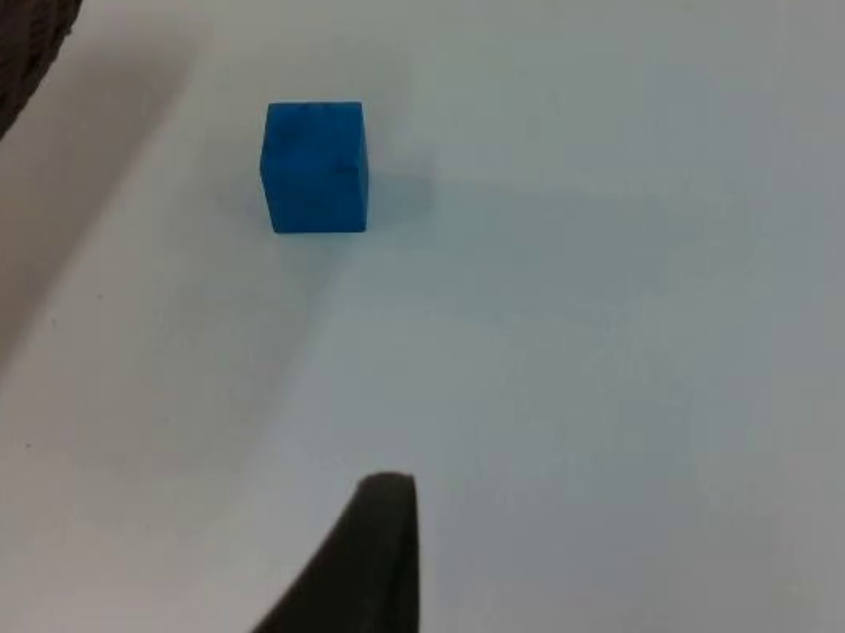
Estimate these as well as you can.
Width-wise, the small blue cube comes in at 5.1 cm.
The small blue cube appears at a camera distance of 47.9 cm.
